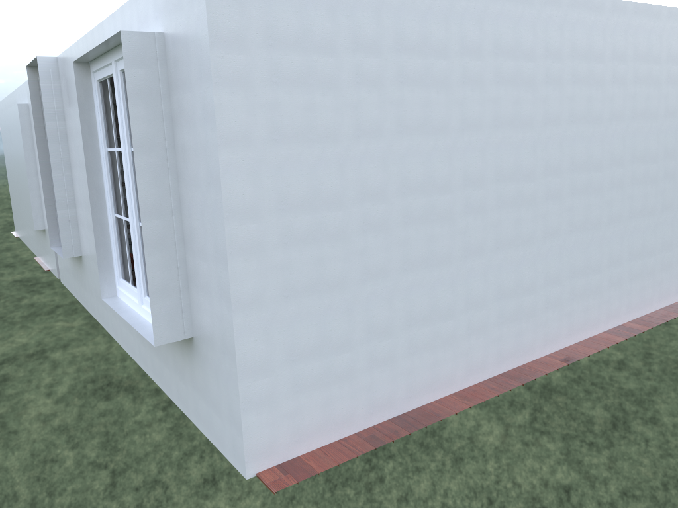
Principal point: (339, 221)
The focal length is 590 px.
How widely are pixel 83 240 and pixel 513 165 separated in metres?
4.90

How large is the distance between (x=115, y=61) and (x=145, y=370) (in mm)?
2655

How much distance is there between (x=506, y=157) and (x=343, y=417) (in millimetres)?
2272

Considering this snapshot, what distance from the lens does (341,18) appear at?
3544 mm

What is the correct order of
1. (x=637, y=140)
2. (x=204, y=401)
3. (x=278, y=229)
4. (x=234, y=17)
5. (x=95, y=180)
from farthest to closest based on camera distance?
(x=637, y=140) > (x=95, y=180) > (x=204, y=401) > (x=278, y=229) > (x=234, y=17)

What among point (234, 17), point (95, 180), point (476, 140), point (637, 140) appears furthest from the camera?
point (637, 140)

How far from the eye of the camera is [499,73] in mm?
4366

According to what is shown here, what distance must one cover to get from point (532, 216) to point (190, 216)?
272cm

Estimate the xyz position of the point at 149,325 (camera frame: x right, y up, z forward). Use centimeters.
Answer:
(-137, -76, 424)

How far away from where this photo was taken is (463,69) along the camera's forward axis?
164 inches

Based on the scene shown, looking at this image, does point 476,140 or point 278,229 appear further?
point 476,140

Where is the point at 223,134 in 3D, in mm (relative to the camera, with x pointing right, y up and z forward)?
(-629, 472, 3193)

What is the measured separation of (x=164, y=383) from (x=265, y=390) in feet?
5.17

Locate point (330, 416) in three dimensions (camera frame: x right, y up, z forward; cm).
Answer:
(-5, -127, 380)

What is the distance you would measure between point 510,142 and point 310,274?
198 centimetres

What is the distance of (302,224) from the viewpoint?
11.6 ft

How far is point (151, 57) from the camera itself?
3621mm

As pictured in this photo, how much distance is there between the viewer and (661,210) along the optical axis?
588cm

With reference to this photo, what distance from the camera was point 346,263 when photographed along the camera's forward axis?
375cm

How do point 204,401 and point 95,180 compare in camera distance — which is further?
point 95,180

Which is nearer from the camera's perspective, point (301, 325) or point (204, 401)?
point (301, 325)

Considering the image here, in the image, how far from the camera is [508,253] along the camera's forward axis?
463 centimetres

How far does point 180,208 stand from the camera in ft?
12.5
